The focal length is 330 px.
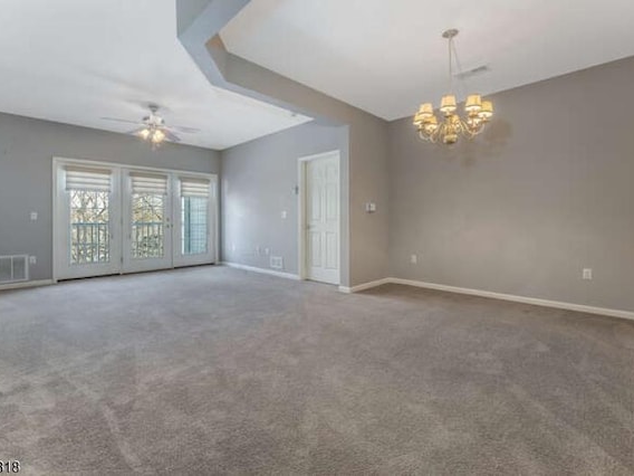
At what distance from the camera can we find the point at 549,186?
4.12 metres

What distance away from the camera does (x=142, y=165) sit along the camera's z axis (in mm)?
6707

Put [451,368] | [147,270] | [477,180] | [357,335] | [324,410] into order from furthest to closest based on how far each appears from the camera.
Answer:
[147,270], [477,180], [357,335], [451,368], [324,410]

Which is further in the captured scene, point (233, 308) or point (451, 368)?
point (233, 308)

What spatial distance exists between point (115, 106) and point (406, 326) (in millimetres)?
5166

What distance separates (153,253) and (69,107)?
3.03m

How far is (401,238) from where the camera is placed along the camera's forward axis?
564cm

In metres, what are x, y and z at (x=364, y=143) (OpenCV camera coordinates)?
(0.76, -1.51, 5.29)

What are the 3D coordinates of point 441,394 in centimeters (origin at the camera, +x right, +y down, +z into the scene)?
(80, 100, 211)

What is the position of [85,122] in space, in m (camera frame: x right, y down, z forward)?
(-4.05, -2.02, 5.76)

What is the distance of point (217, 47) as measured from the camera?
3.18 meters

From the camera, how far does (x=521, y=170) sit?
14.2 feet

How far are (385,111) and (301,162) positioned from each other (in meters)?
1.69

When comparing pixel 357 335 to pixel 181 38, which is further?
pixel 357 335

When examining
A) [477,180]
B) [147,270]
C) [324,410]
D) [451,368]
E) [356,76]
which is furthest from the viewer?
[147,270]

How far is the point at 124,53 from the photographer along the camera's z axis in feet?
11.3

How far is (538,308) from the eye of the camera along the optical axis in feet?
13.3

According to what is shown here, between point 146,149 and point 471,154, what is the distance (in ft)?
20.0

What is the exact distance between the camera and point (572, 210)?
3.98 meters

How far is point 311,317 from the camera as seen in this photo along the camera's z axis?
12.2 ft

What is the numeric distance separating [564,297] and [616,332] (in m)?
0.88

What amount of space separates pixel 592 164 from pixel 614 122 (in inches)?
18.9

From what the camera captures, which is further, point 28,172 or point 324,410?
point 28,172
